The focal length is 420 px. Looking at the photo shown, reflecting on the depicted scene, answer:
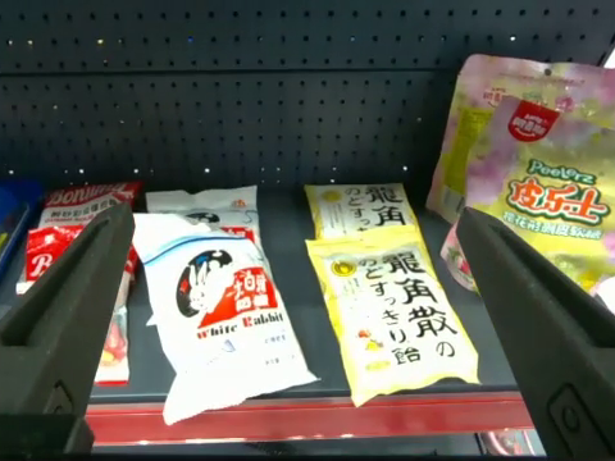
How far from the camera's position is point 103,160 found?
438 mm

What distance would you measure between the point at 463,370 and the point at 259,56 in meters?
0.32

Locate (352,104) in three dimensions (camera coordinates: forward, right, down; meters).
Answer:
(0.424, 0.043, -0.124)

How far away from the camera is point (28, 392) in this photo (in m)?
0.07

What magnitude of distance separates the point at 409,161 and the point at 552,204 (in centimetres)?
17.1

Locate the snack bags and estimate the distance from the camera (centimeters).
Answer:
[229,307], 32.5 centimeters

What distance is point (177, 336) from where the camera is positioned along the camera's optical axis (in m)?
0.33

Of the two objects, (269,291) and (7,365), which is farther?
(269,291)

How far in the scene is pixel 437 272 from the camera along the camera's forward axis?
41.6cm

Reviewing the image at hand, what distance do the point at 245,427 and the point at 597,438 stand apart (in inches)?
11.68

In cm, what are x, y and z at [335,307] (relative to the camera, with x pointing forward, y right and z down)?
(36.4, 2.3, 6.7)

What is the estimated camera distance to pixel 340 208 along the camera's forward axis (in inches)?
17.50

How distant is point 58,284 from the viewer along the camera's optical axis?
88mm

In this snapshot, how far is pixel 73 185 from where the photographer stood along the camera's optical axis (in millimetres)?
454

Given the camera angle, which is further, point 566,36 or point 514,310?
point 566,36

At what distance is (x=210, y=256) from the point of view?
1.110 ft

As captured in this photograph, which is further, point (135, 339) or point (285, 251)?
point (285, 251)
